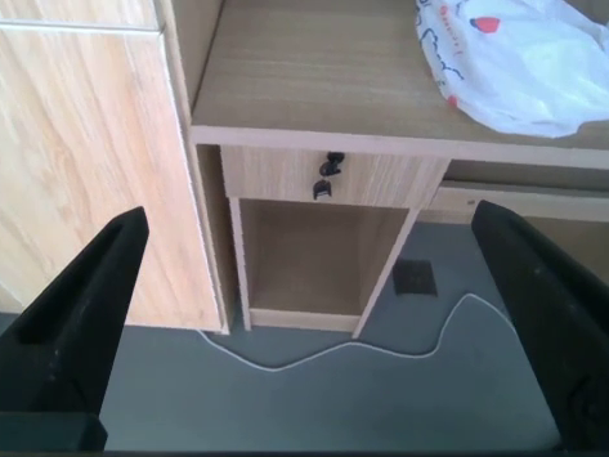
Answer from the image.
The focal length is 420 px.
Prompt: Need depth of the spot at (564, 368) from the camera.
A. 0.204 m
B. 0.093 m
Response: B

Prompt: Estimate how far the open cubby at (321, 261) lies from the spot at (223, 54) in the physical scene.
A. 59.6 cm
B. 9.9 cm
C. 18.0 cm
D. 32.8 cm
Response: A

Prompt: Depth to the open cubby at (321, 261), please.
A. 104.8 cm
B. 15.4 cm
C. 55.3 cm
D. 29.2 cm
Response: A

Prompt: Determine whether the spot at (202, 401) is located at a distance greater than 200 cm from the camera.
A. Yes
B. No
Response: B

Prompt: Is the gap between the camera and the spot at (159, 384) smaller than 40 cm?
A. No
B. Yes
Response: A

